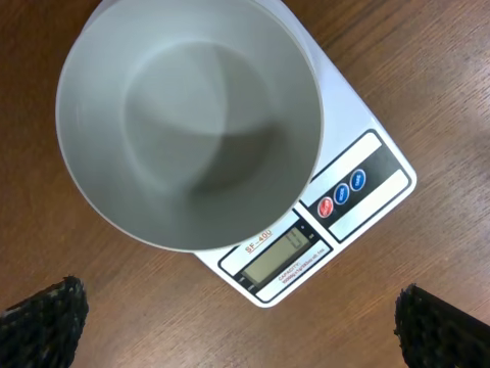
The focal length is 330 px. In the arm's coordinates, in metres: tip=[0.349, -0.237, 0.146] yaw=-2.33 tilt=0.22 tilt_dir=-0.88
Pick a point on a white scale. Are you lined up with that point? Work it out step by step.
White scale: at (363, 180)
Spot straight below the gripper: (241, 209)
Gap right in the picture ~ 0.085 m
Gap up in the picture ~ 0.006 m
Picture right, in the arm's axes = (cos(yaw), sin(yaw)) = (cos(-2.33), sin(-2.33)) = (-0.688, -0.725)
Picture up, in the arm's axes = (-sin(yaw), cos(yaw)) = (0.725, -0.688)
Move = gap right * picture right + gap up * picture up = 0.085 * (-0.688, -0.725) + 0.006 * (0.725, -0.688) = (-0.054, -0.066) m
New position = tip + move = (0.349, -0.237) + (-0.054, -0.066) = (0.295, -0.303) m
Length of the move = sqrt((-0.054)**2 + (-0.066)**2) = 0.085 m
Lined up (within 0.02 m)? 0.085 >= 0.02, so no
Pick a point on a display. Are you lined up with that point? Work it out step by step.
Display: at (293, 241)
Spot straight below the gripper: (241, 209)
Gap right in the picture ~ 0.038 m
Gap up in the picture ~ -0.040 m
Picture right, in the arm's axes = (cos(yaw), sin(yaw)) = (cos(-2.33), sin(-2.33)) = (-0.688, -0.725)
Picture up, in the arm's axes = (-sin(yaw), cos(yaw)) = (0.725, -0.688)
Move = gap right * picture right + gap up * picture up = 0.038 * (-0.688, -0.725) + (-0.040) * (0.725, -0.688) = (-0.055, 0.000) m
New position = tip + move = (0.349, -0.237) + (-0.055, 0.000) = (0.294, -0.237) m
Length of the move = sqrt((-0.055)**2 + 0.000**2) = 0.055 m
Lined up (within 0.02 m)? 0.055 >= 0.02, so no
